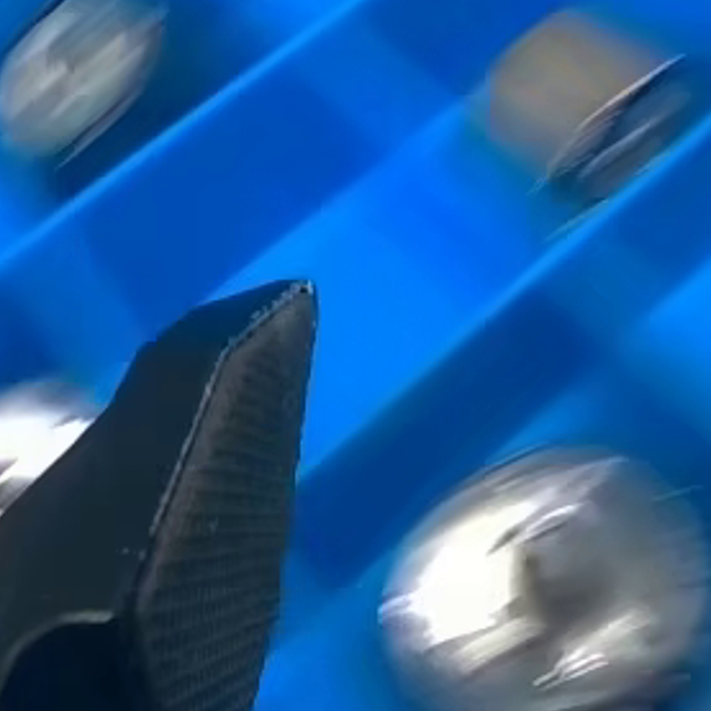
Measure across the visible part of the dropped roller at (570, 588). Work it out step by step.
Real size ≈ 4.0 cm
Opposite edges: (389, 649), (708, 542)
Apparent size = sqrt((708 - 389)^2 + (649 - 542)^2) = 336 px
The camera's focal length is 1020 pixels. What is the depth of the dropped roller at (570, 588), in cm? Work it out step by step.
Depth = focal length * real size / apparent size = 1020 * 4.0 / 336 = 12.1 cm
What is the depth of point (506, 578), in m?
0.12
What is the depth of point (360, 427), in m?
0.12
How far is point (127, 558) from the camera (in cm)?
6.1
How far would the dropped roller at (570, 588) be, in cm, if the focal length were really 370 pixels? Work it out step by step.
Depth = focal length * real size / apparent size = 370 * 4.0 / 336 = 4.4 cm
